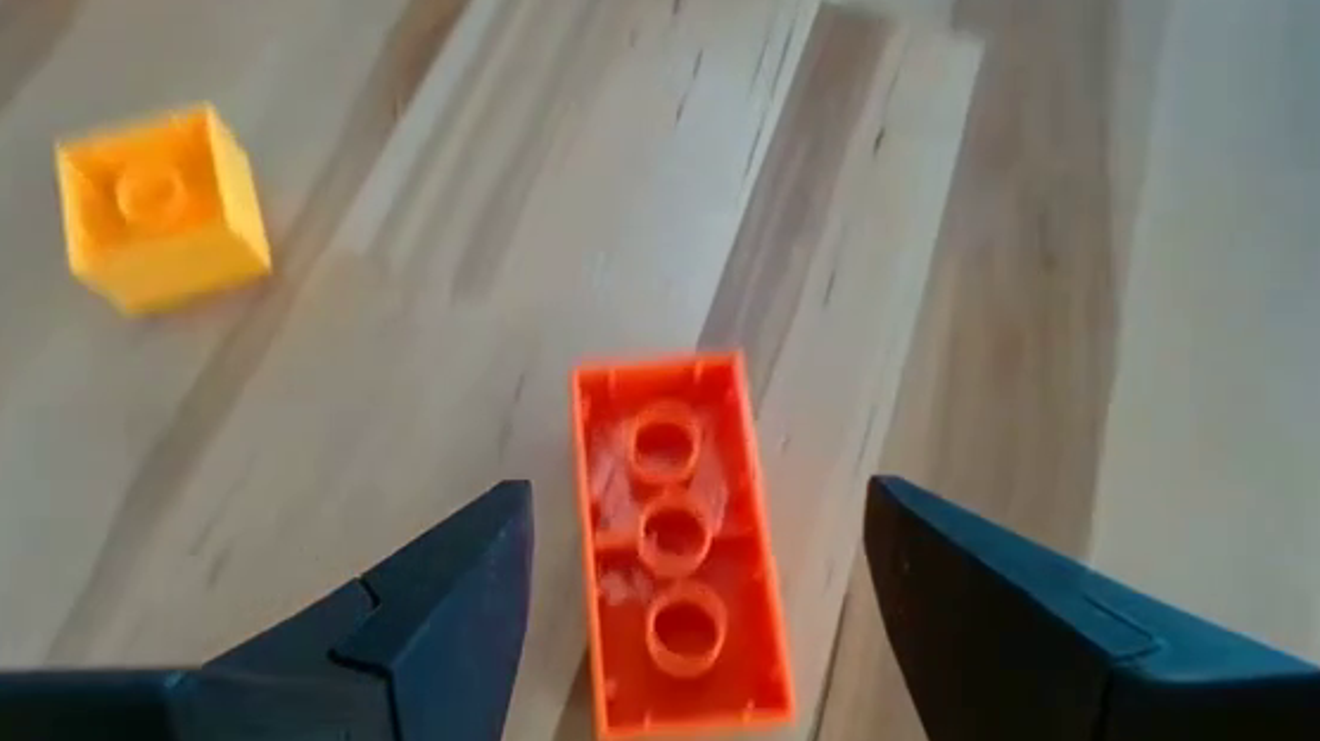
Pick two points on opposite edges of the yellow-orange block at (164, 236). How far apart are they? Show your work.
Real size ≈ 3.7 cm
Opposite edges: (134, 125), (182, 299)
Size in pixels = √((182 − 134)² + (299 − 125)²) = 180 px
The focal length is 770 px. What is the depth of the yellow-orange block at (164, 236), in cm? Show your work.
Depth = focal length × real size / size in pixels = 770 × 3.7 / 180 = 15.8 cm
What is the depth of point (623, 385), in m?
0.14
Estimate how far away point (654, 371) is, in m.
0.14
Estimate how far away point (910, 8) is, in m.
0.20
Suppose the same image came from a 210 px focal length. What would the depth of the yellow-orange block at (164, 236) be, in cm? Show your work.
Depth = focal length × real size / size in pixels = 210 × 3.7 / 180 = 4.3 cm
